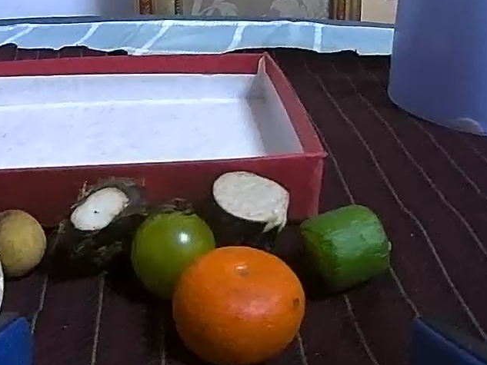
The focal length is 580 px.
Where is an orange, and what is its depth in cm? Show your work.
Location: (239, 306)
Endpoints: (171, 307), (305, 307)
Size in the image = 305 − 171 = 134 px
True size ≈ 4.3 cm
Distance from the camera = focal length × true size ÷ size in the image = 580 × 4.3 ÷ 134 = 18.6 cm
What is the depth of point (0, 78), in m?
0.404
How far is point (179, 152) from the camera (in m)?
0.327
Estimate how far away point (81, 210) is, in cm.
21.1
